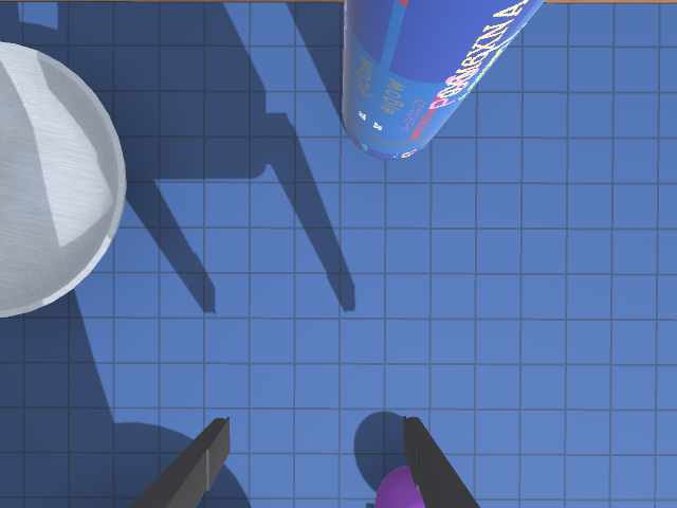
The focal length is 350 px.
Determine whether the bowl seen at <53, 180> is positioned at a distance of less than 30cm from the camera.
Yes.
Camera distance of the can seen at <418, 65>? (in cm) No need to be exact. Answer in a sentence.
In this image, the depth of the can seen at <418, 65> is roughly 10cm.
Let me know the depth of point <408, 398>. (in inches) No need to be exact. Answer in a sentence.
Relative to the camera, point <408, 398> sits at a depth of 8in.
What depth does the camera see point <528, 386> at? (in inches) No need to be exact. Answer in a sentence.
The distance from the camera to point <528, 386> is 8in.
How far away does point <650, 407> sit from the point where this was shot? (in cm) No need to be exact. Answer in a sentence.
Point <650, 407> lies at roughly 20cm from the camera.
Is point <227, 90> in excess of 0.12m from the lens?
Yes.
